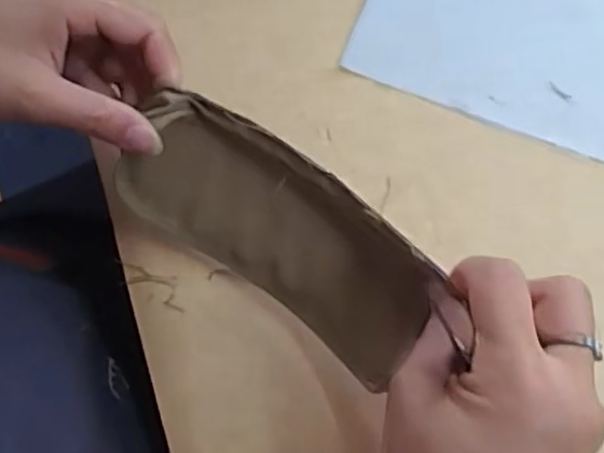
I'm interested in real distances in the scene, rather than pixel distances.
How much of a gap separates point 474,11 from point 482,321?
0.226 meters

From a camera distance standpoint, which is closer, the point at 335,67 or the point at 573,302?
the point at 573,302

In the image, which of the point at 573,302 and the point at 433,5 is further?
the point at 433,5

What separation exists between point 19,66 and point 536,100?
27.5cm

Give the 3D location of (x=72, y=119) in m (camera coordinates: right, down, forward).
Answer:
(-0.102, -0.048, 0.298)

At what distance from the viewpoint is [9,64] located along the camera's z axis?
284mm

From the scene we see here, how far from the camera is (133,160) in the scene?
13.06 inches

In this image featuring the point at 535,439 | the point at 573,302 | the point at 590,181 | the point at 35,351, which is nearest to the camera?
the point at 535,439

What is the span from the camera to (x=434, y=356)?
0.270 m

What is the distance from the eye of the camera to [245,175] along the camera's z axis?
0.321m

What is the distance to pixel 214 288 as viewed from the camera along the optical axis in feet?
1.174

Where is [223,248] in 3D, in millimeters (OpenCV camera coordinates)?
(-39, 11, 338)

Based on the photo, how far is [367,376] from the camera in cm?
31.5

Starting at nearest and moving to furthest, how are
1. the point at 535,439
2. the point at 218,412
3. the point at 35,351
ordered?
the point at 535,439, the point at 35,351, the point at 218,412

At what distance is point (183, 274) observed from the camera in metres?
0.358

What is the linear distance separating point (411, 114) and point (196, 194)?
0.135 m

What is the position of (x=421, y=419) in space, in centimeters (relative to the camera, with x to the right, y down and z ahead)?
(4.3, 7.0, 24.9)

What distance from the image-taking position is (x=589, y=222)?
1.205 feet

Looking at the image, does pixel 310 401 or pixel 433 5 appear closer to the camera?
pixel 310 401

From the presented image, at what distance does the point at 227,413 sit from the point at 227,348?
32 mm

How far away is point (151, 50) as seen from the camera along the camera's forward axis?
311mm

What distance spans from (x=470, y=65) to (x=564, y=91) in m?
0.056

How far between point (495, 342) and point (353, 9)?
23.3 cm
